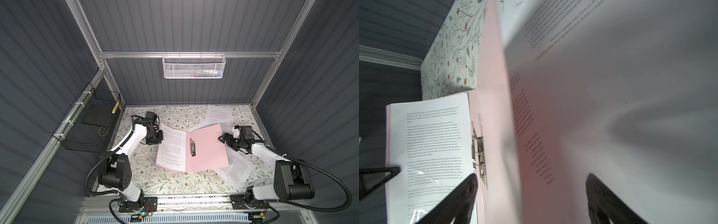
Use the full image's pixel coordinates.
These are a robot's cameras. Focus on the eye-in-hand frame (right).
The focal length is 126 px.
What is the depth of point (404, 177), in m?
0.308
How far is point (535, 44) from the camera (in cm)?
18.4
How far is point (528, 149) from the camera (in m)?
0.194
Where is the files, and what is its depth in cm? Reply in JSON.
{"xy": [433, 143], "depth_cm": 32.1}
